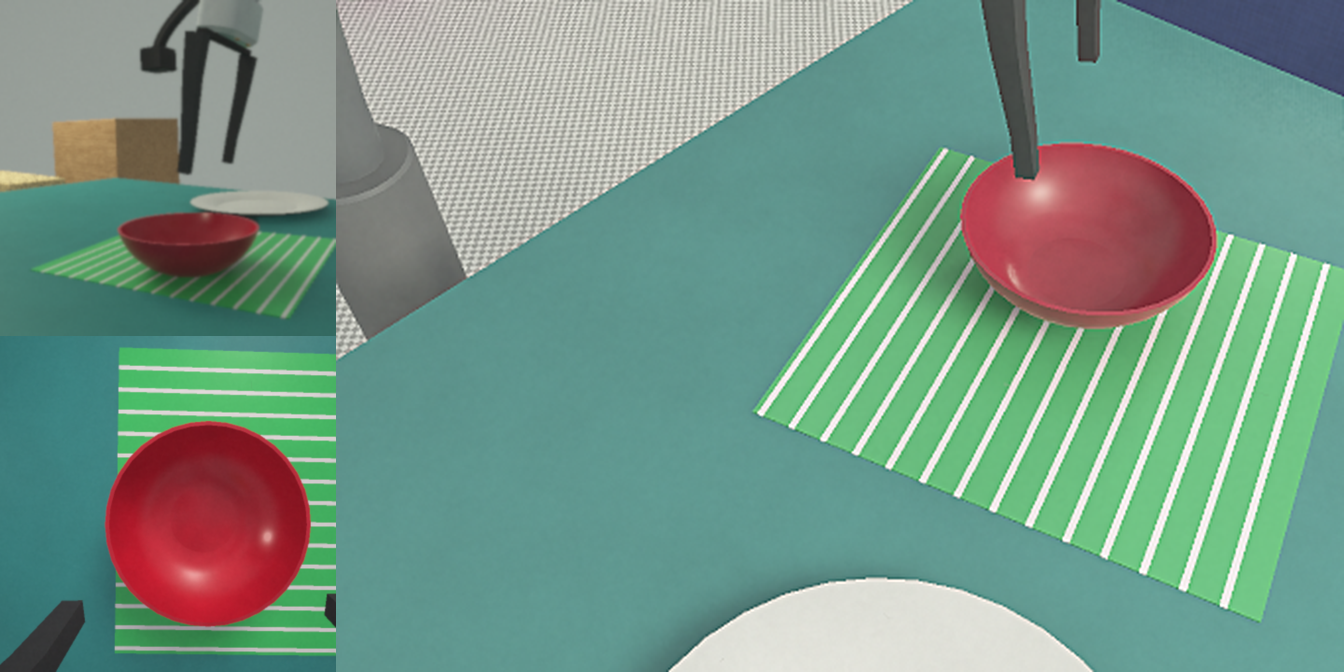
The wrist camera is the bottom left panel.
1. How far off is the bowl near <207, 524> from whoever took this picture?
About 21 centimeters.
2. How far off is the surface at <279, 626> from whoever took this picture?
About 21 centimeters.
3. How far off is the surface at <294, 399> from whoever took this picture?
About 20 centimeters.
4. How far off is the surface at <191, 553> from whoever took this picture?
About 21 centimeters.
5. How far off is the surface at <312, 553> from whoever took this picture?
About 20 centimeters.
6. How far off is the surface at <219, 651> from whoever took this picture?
About 21 centimeters.
